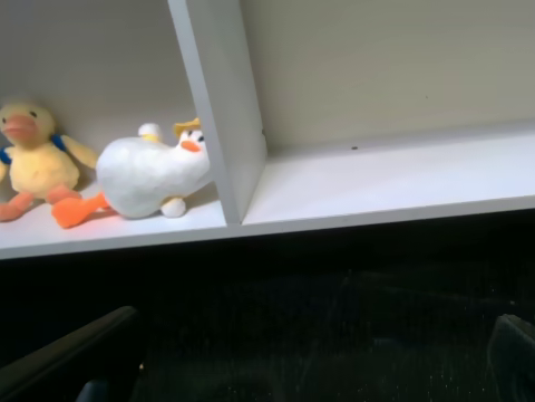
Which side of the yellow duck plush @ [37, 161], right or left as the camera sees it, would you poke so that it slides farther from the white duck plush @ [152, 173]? right
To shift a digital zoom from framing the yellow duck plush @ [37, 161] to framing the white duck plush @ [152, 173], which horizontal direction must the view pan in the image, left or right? right
